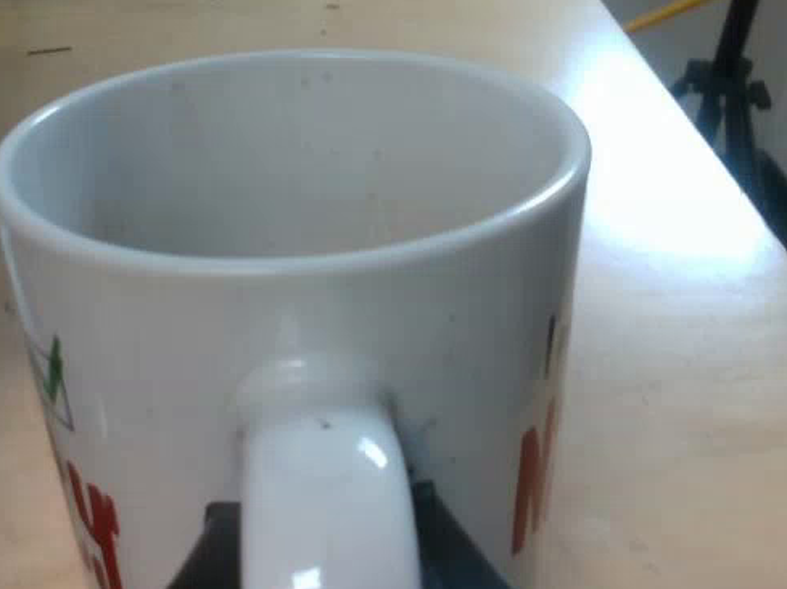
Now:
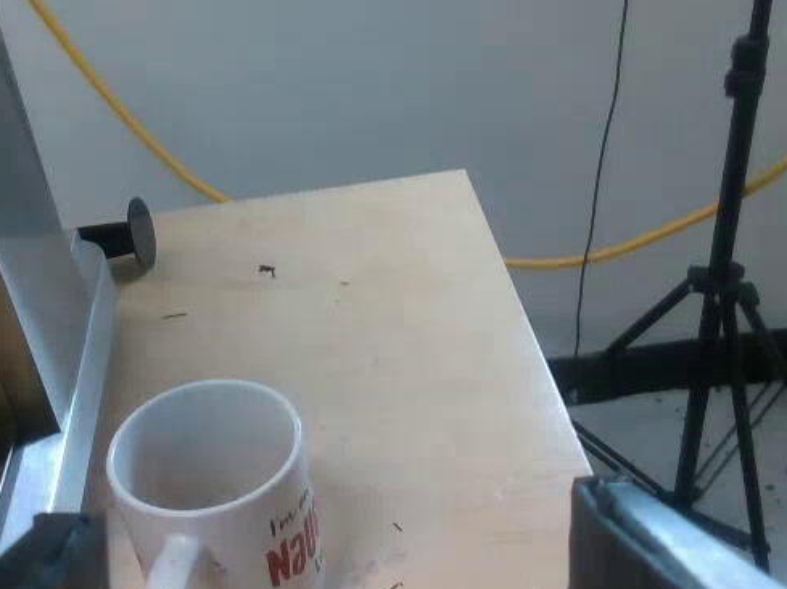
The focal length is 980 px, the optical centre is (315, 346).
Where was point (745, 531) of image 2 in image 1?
hidden
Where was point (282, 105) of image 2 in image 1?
out of view
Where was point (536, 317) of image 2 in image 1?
hidden
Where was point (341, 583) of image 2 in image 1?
hidden
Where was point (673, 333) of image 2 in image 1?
hidden
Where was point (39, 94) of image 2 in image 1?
out of view
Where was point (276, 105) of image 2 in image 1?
out of view
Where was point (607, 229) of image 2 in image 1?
hidden
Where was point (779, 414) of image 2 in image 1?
hidden
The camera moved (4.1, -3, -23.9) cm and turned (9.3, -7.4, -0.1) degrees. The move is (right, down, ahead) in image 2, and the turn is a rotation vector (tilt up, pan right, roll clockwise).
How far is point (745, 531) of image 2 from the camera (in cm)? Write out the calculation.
Same point in image 1: hidden, so can't triangulate
Depth by eye: about 141.1 cm
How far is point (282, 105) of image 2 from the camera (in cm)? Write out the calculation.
Same point in image 1: out of view, so can't triangulate
Depth by eye: about 125.3 cm
